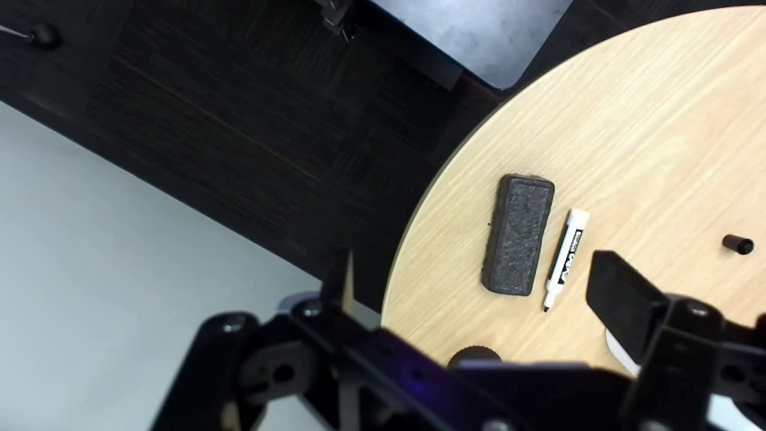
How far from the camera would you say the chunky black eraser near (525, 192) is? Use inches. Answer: Roughly 17.3 in
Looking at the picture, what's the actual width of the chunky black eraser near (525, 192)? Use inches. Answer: Roughly 2.0 in
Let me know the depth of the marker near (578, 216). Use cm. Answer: Roughly 46.0 cm
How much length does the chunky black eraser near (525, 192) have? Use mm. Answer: Roughly 125 mm
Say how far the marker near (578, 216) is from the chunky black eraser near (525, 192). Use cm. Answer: Roughly 7.0 cm
